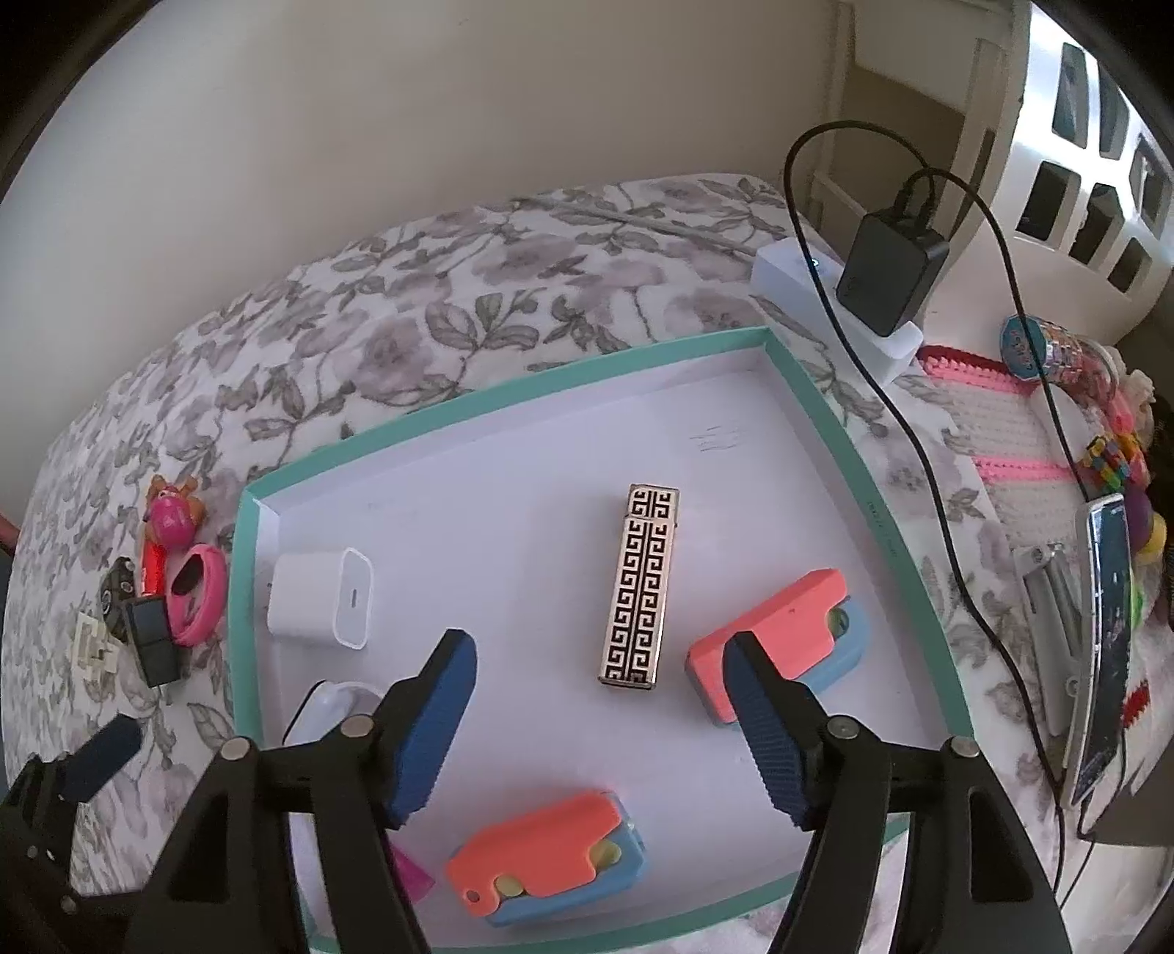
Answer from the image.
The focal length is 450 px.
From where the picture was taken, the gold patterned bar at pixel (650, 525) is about one hundred seventy-three millimetres away.
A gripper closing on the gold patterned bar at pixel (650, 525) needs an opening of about nineteen millimetres.
